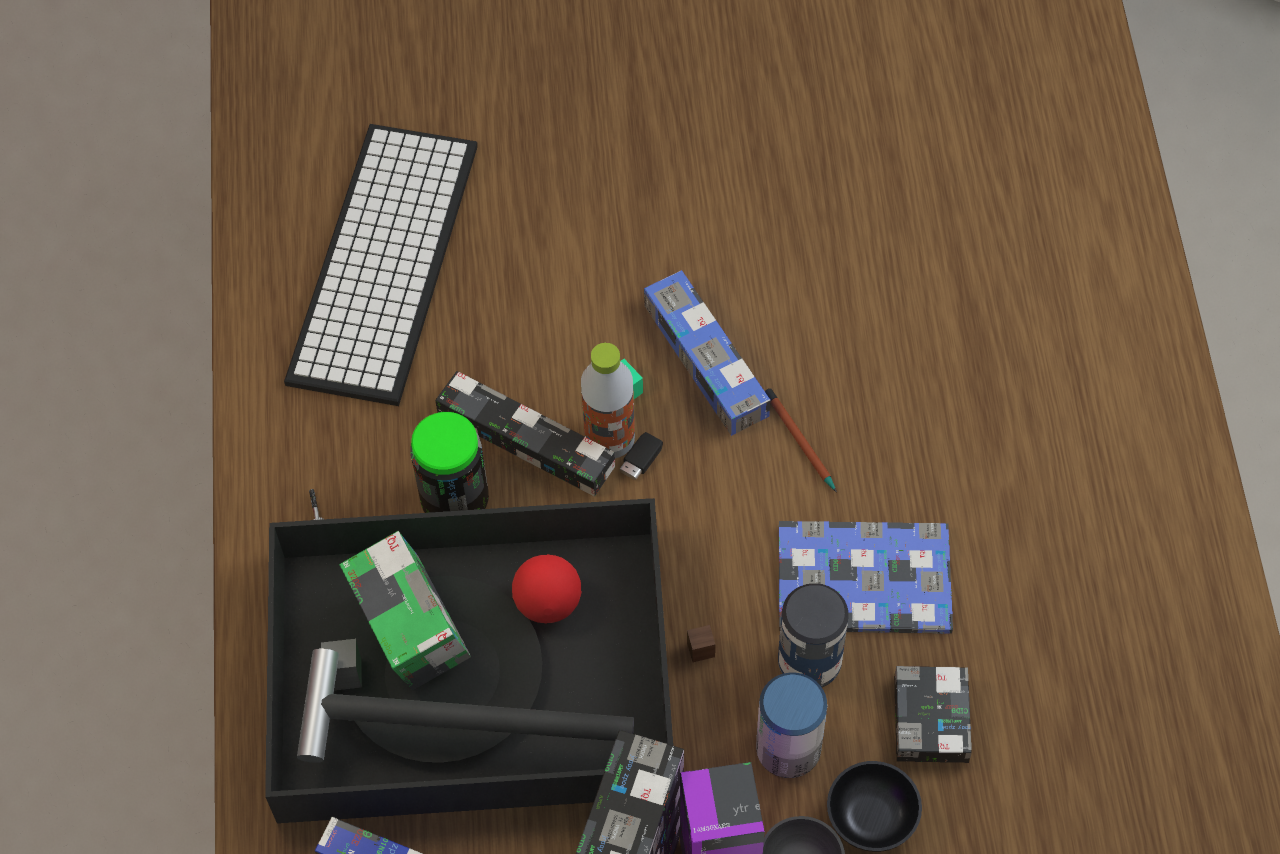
Operator: Which one is farther, camera-wise: the pen @ [800, 438] or the box @ [720, 811]?
Robot: It would be the pen.
Operator: I'd like to know the distance between the block @ [346, 663] and the surface at [644, 459].
Robot: It's about 0.40m.
Operator: Quick one: depth of the block @ [346, 663]?
Robot: That's 2.38m.
Operator: Determine whether the surface at [10, 642] is positioned farther from the camera than the surface at [373, 415].
Robot: yes
